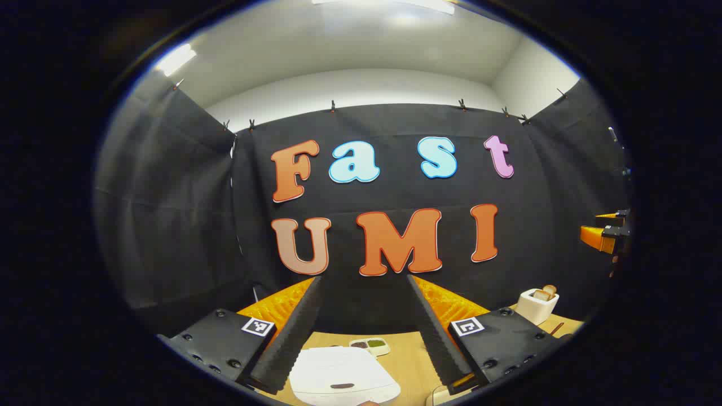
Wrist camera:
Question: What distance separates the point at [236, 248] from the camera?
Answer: 81.0 cm

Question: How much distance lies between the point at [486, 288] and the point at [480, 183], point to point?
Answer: 48.2 cm

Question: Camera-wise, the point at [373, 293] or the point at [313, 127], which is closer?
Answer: The point at [373, 293]

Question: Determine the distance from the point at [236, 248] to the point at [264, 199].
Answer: 36.7 cm

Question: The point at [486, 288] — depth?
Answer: 51.4 cm

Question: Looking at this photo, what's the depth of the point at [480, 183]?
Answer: 59.9 cm

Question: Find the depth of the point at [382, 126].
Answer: 73.9 cm

